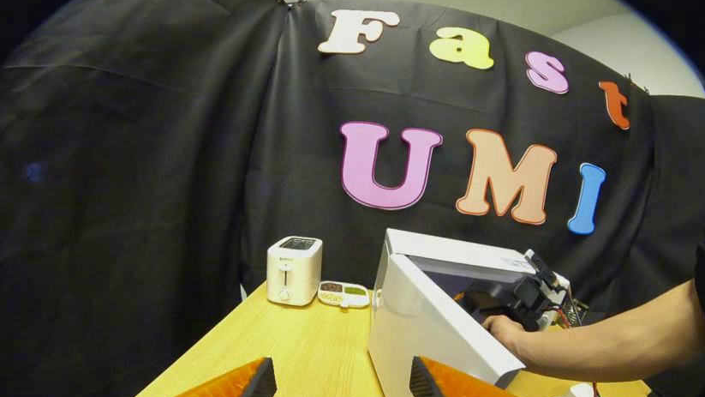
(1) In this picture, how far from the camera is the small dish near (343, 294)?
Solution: ~0.694 m
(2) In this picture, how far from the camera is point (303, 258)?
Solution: ~0.612 m
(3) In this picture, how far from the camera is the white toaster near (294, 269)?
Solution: ~0.602 m
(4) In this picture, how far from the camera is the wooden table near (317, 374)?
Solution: ~0.362 m
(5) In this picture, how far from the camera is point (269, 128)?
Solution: ~0.811 m
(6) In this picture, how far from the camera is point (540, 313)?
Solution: ~0.318 m
